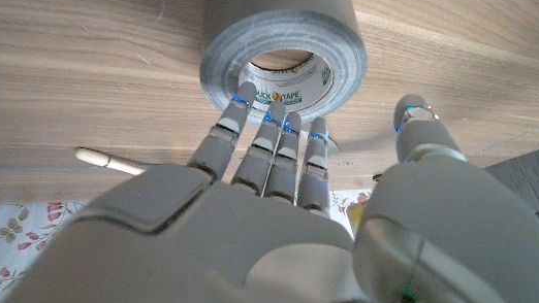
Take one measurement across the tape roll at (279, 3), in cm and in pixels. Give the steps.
Physical size ≈ 9.9 cm
Opposite edges: (205, 38), (360, 38)
Apparent size = 360 − 205 = 155 px
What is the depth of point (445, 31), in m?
0.228
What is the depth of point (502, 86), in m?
0.334
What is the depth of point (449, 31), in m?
0.229
